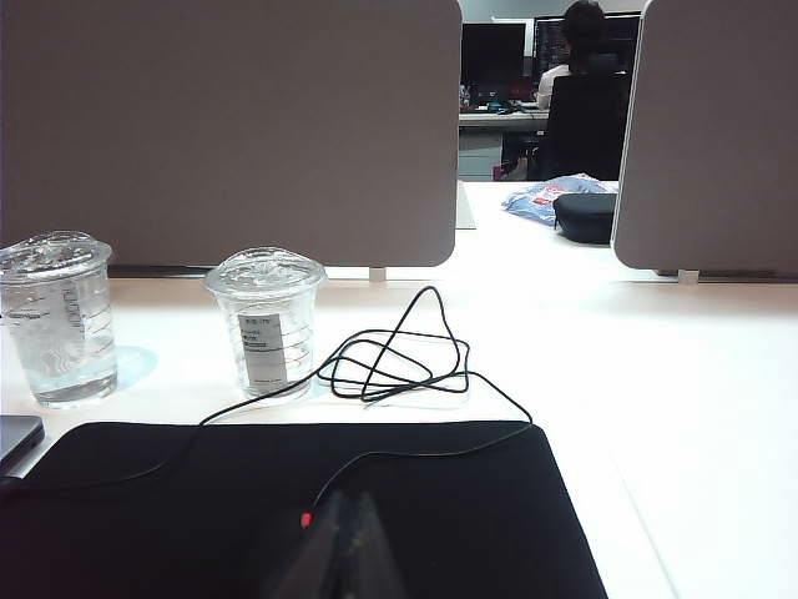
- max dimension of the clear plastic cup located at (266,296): 12 centimetres
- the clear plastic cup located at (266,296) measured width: 7 centimetres
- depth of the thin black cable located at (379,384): 50 centimetres
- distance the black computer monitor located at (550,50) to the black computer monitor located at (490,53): 42 centimetres
